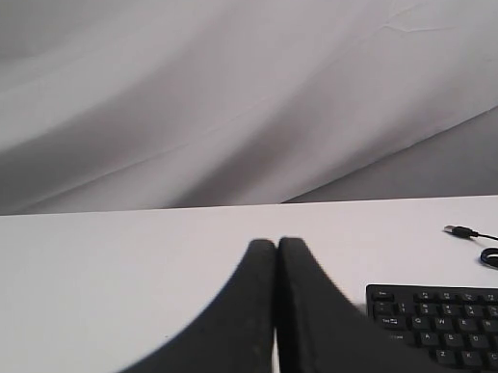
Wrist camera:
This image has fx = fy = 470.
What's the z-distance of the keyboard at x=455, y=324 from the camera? 33.8 centimeters
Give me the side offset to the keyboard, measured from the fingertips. Right by 12.7 centimeters
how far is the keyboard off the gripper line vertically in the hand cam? Down by 15.2 centimeters
